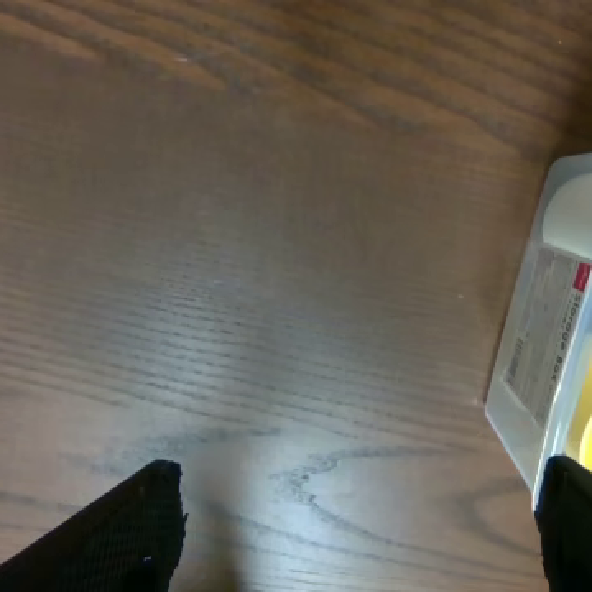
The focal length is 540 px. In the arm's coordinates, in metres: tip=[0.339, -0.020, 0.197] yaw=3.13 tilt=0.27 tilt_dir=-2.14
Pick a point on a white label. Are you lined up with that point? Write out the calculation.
White label: pixel (541, 321)
Spot straight below the gripper: (293, 272)
Error right in the picture ≈ 0.121 m
Error up in the picture ≈ -0.017 m
Picture right, in the arm's axes = (cos(yaw), sin(yaw)) = (cos(3.13), sin(3.13)) = (-1.000, 0.012)
Picture up, in the arm's axes = (-sin(yaw), cos(yaw)) = (-0.012, -1.000)
Move = error right * picture right + error up * picture up = 0.121 * (-1.000, 0.012) + (-0.017) * (-0.012, -1.000) = (-0.121, 0.018) m
Target = tip + move = (0.339, -0.020) + (-0.121, 0.018) = (0.218, -0.002) m
Distance to move = sqrt((-0.121)^2 + 0.018^2) = 0.122 m
Lined up (within 0.02 m)? 0.122 >= 0.02, so no
